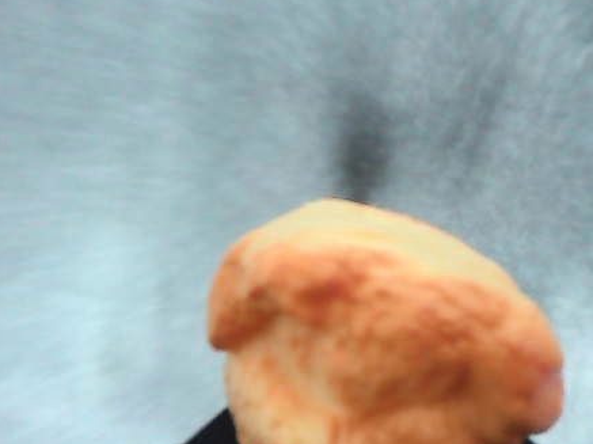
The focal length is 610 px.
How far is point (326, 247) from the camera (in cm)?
8.4
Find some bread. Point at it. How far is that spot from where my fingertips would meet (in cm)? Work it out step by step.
Where the fingertips would meet: at (359, 388), depth: about 12.3 cm
Bread: at (376, 372), depth: about 7.7 cm
Ahead = object depth - fingertip depth = 7.7 - 12.3 = -4.6 cm
Right of the fingertips: about 0.2 cm
Down from the fingertips: about -1.3 cm
Straight-line distance = sqrt(ahead^2 + right^2 + down^2) = sqrt((-4.6)^2 + 0.2^2 + (-1.3)^2) = 4.8 cm
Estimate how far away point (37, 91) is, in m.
0.159
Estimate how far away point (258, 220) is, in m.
0.162
